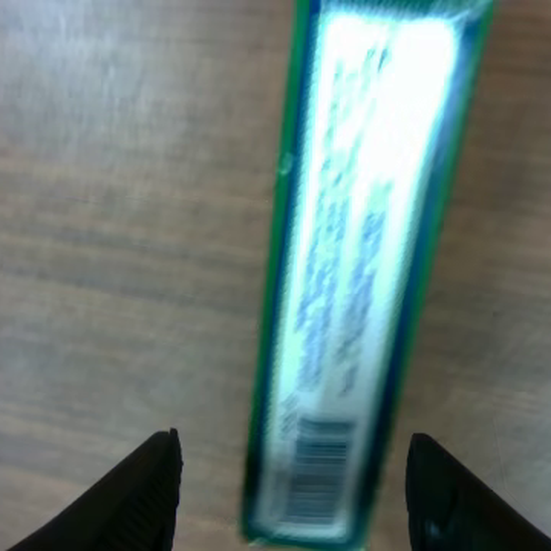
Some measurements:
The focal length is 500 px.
Query: How should I move — left/right, up/down — so the gripper aims at the narrow green box at pixel [386, 54]?
[A] right: 1.1 centimetres / up: 7.0 centimetres
[B] right: 1.1 centimetres / down: 7.0 centimetres
Result: A
Query: Tell me the distance between the camera and the narrow green box at pixel [386, 54].
[A] 3.1 centimetres
[B] 5.8 centimetres
Result: B
